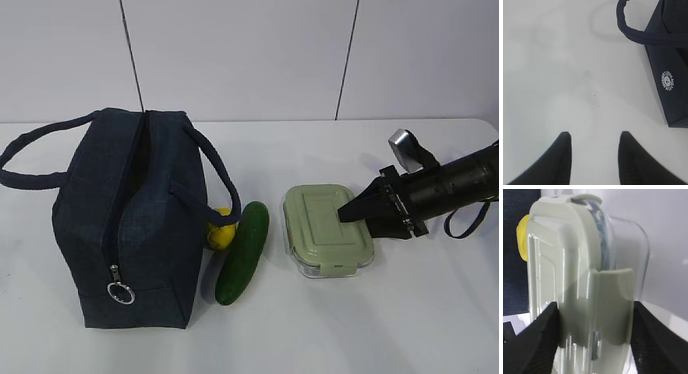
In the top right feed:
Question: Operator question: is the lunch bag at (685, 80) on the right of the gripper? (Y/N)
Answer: Y

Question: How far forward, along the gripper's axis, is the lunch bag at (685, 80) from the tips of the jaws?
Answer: approximately 197 mm

